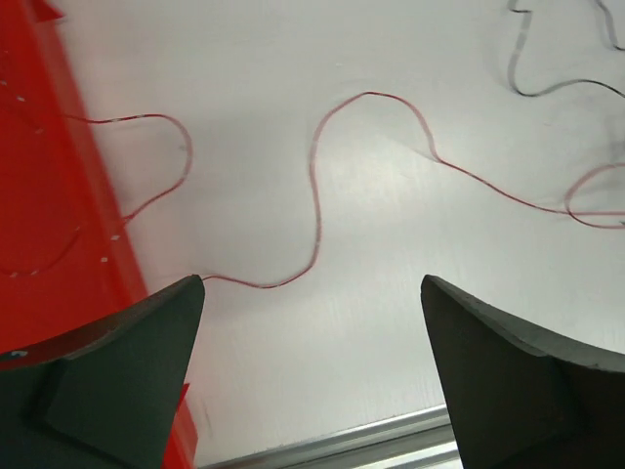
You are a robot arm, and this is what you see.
sensor-to-spot at x=189, y=375 distance (cm) = 32.1
the spot at x=153, y=309 depth estimate (cm) = 10.8
proximity winner the spot at x=107, y=198 vs the spot at x=379, y=285 = spot at x=107, y=198
